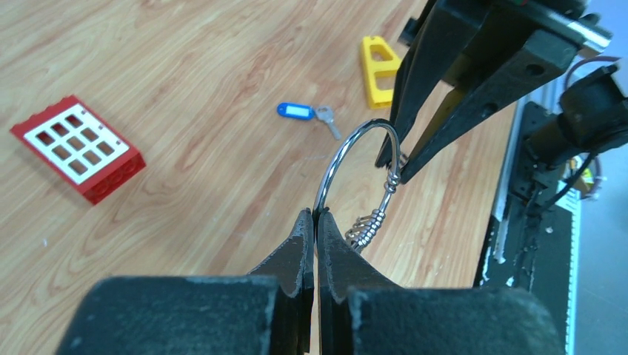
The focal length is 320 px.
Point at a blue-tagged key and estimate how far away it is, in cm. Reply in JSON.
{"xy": [295, 111], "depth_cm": 41.4}
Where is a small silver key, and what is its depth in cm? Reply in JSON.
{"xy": [323, 111], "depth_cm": 43.0}
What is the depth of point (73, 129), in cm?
30.9
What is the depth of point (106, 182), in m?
0.306
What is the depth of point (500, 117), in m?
0.516
